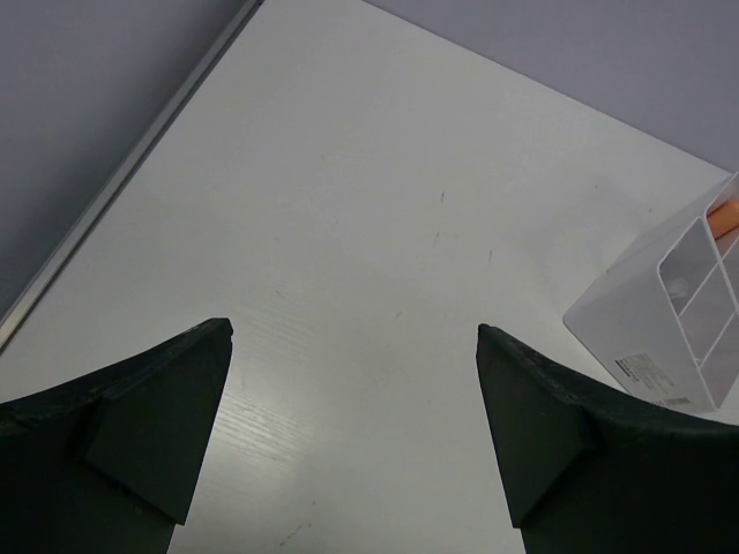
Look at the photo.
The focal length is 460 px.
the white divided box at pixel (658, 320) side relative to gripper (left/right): Right
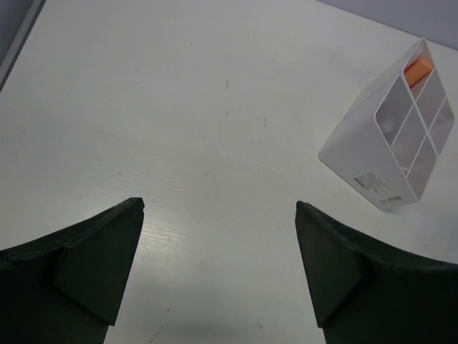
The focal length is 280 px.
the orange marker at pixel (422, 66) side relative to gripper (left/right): Right
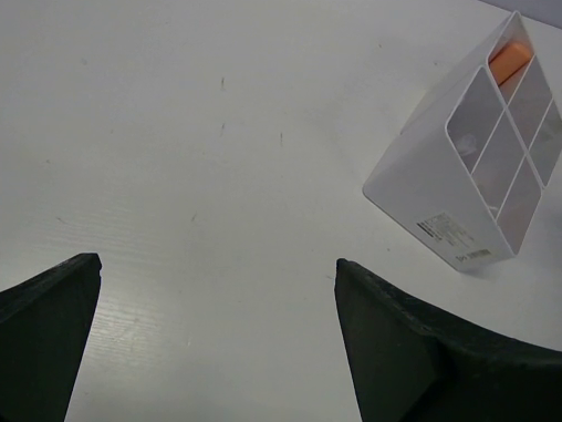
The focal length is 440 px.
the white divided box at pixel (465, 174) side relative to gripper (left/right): Right
